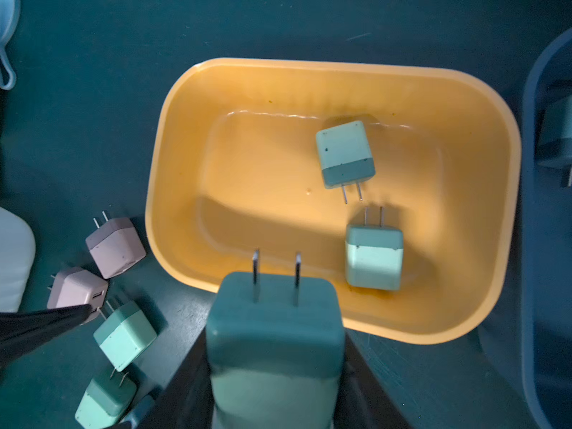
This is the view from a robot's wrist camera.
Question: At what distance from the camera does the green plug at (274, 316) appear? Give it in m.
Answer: about 0.074 m

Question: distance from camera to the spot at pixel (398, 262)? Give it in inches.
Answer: about 7.8 in

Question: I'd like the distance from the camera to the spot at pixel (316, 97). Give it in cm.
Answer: about 20.0 cm

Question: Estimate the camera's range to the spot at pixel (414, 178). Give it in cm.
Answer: about 22.1 cm

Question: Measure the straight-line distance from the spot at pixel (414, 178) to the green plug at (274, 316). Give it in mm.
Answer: about 195 mm

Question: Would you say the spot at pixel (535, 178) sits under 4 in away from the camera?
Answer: no

